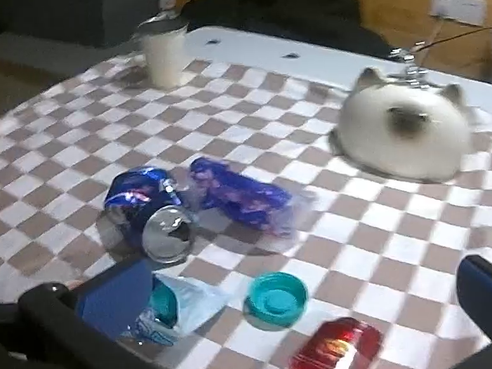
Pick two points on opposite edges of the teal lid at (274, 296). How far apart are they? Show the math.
Actual size ≈ 4.9 cm
Opposite edges: (249, 288), (304, 307)
Apparent size = √((304 - 249)² + (307 - 288)²) = 58 px
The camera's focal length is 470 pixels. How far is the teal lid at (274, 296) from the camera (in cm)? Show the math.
Depth = focal length × actual size / apparent size = 470 × 4.9 / 58 = 39.7 cm
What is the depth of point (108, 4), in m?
1.439
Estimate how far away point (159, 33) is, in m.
0.696
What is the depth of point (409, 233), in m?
0.478
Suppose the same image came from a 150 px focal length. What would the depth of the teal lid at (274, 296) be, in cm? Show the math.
Depth = focal length × actual size / apparent size = 150 × 4.9 / 58 = 12.7 cm
